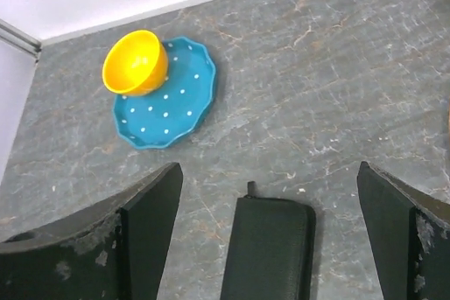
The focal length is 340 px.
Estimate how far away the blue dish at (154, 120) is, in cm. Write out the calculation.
Real size ≈ 18.8 cm
Edge pixels: (129, 143), (207, 53)
Size in the image = √((207 − 129)² + (143 − 53)²) = 119 px
Distance = focal length × real size ÷ size in the image = 340 × 18.8 ÷ 119 = 53.7 cm
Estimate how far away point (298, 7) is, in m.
0.541
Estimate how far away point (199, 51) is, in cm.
56.0
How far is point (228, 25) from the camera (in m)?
0.582
